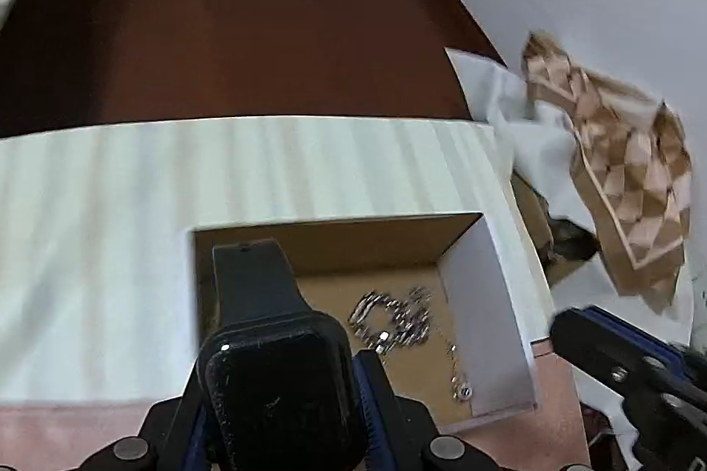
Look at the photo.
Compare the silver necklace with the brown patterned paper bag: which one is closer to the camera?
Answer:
The nearer one is the silver necklace.
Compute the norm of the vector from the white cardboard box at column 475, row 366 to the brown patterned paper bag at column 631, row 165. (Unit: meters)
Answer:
It's about 0.590 m.
